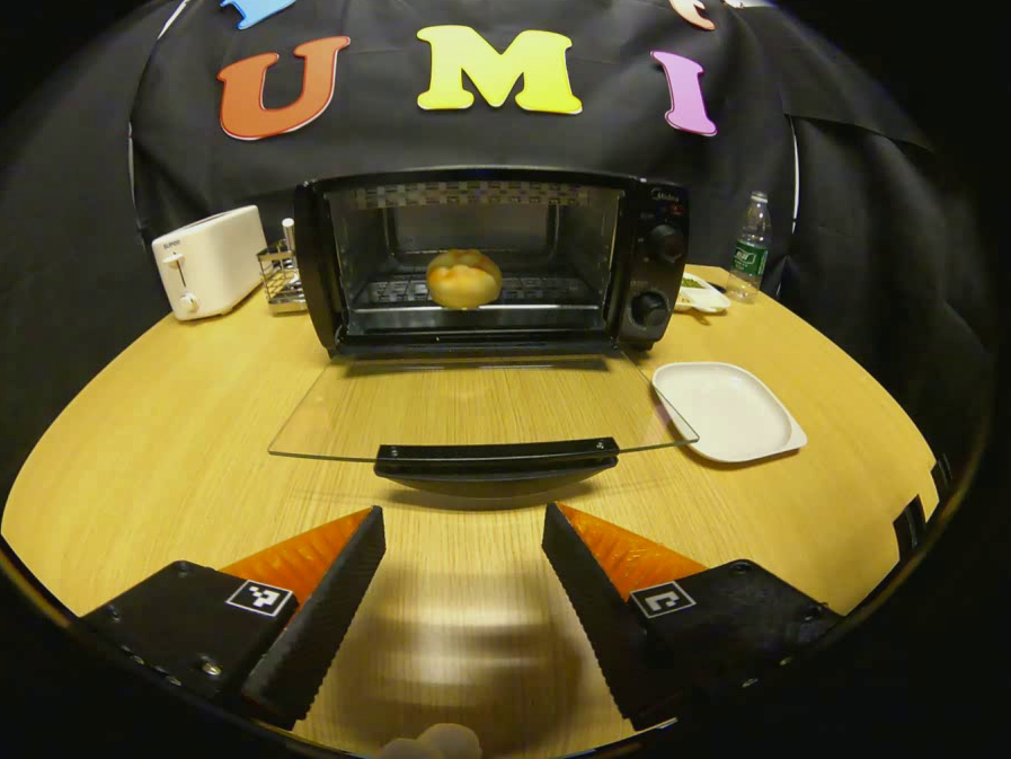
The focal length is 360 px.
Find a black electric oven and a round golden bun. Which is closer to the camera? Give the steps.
Black electric oven: at (656, 240), depth ≈ 24.5 cm
Round golden bun: at (463, 277), depth ≈ 28.3 cm
Depths: 24.5 < 28.3
Answer: black electric oven
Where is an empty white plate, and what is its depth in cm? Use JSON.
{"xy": [729, 411], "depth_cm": 25.3}
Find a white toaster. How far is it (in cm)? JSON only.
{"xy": [207, 259], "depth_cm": 37.1}
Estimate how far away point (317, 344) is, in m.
0.366
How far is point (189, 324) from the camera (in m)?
0.417
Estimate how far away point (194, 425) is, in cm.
24.9
